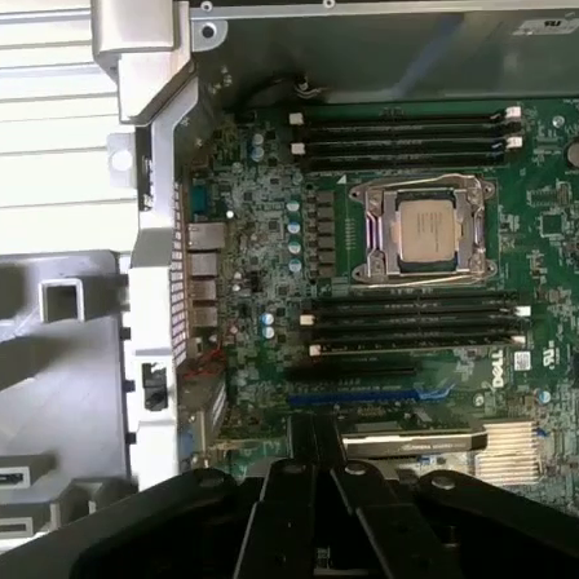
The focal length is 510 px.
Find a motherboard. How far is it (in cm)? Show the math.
Location: (409, 268)
Endpoints: (405, 103), (407, 469)
Size in the image = √((407 - 405)² + (469 - 103)²) = 366 px
True size ≈ 25.8 cm
Distance from the camera = focal length · true size / size in the image = 510 · 25.8 / 366 = 36.0 cm
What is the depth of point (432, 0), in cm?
21.1
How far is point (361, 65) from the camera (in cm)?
29.3
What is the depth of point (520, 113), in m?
0.337
